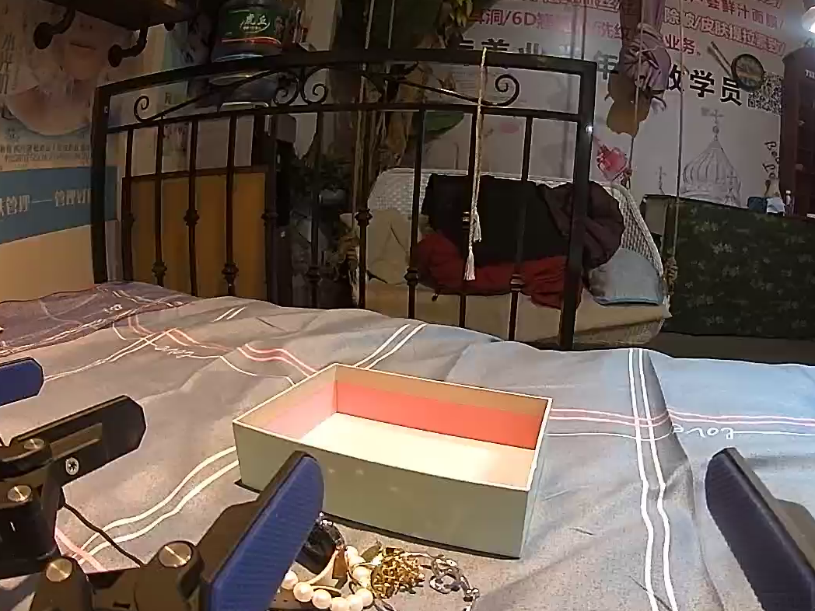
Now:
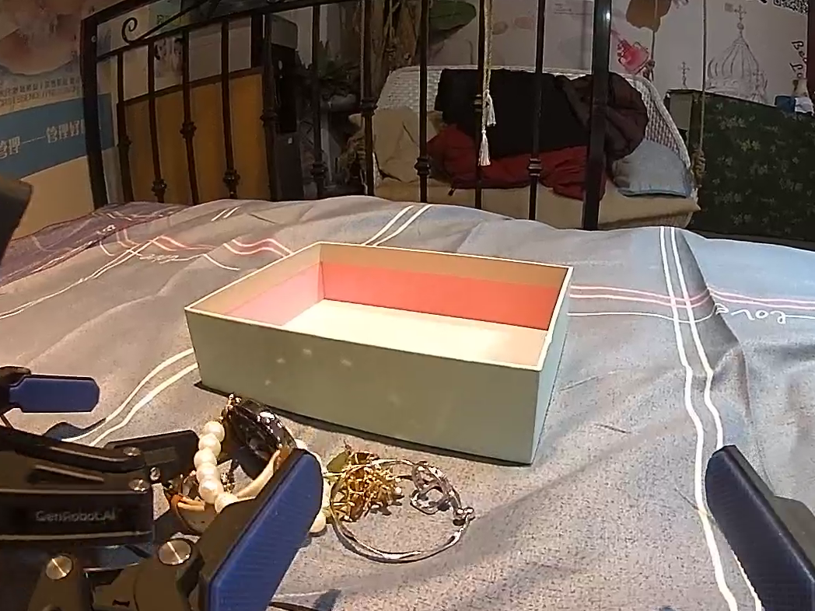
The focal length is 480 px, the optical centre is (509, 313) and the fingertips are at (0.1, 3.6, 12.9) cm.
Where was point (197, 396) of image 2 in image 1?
[237, 492]
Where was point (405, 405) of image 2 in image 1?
[421, 511]
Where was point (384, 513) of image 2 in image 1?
[410, 592]
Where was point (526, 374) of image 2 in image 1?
[517, 493]
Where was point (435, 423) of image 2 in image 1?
[447, 526]
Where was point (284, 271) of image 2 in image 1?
[306, 390]
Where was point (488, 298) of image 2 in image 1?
[481, 421]
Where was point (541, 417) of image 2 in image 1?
[527, 523]
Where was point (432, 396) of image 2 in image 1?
[443, 505]
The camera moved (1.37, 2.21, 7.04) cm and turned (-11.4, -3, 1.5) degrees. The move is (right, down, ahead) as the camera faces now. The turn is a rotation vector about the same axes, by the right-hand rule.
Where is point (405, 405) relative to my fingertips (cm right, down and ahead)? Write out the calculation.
Match in image 1: (421, 511)
Lens distortion: small
With the camera's turn undone = (421, 511) rotated by (11.4, 3, -1.5) degrees = (455, 407)
Disparity in x = 455 - 405 = 50 px
Pixels from centre = 455 - 509 = -54 px
Depth = (focal length * move right - pixels from centre * move ahead) / disparity = (480 * 1.37 - (-54) * 7.04) / 50 = (657.6 - (-380.16)) / 50 = 1037.76 / 50 = 20.8 cm
Right of the camera = (x - centre x) * depth / focal length = (405 - 509) * 20.8 / 480 = -4.5 cm
Down from the camera = (y - centre y) * depth / focal length = (405 - 313) * 20.8 / 480 = 4.0 cm
From the fingertips = (right, down, depth) - fingertips = (-4.5, 4.0, 20.8) - (0.1, 3.6, 12.9) = (-4.6, 0.4, 7.9) cm
Would the fingertips close on that exact spot? no
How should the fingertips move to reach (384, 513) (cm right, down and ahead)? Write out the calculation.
Match in image 1: (410, 592)
Lens distortion: large, but it has little effect on this depth
With the camera's turn undone = (410, 592) rotated by (11.4, 3, -1.5) degrees = (449, 476)
Disparity in x = 449 - 384 = 65 px
Pixels from centre = 449 - 509 = -60 px
Depth = (focal length * move right - pixels from centre * move ahead) / disparity = (480 * 1.37 - (-60) * 7.04) / 65 = (657.6 - (-422.4)) / 65 = 1080 / 65 = 16.6 cm
Right of the camera ~ -4.7 cm
Down from the camera ~ 7.5 cm
From the fingertips = (right, down, depth) - fingertips = (-4.7, 7.5, 16.6) - (0.1, 3.6, 12.9) = (-4.8, 3.9, 3.7) cm
Would the fingertips close on that exact spot? no
